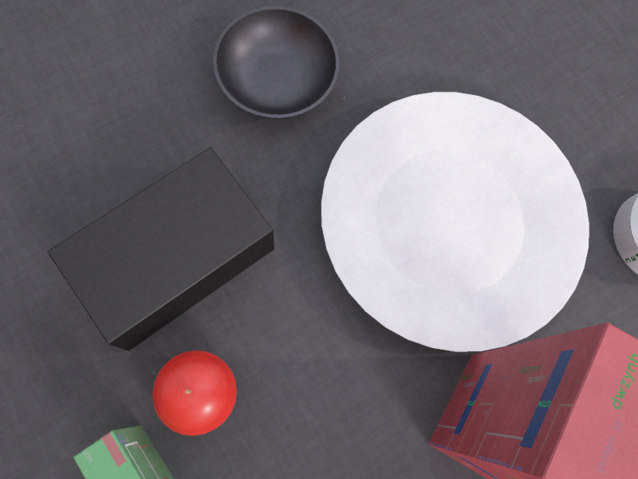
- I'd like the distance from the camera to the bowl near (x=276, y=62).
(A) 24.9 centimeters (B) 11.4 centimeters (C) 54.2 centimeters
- C
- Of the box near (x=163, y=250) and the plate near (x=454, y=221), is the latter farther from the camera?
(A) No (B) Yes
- B
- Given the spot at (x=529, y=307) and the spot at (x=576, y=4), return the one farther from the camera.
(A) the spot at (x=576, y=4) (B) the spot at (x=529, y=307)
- A
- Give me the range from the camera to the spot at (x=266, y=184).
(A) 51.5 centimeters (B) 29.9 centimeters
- A
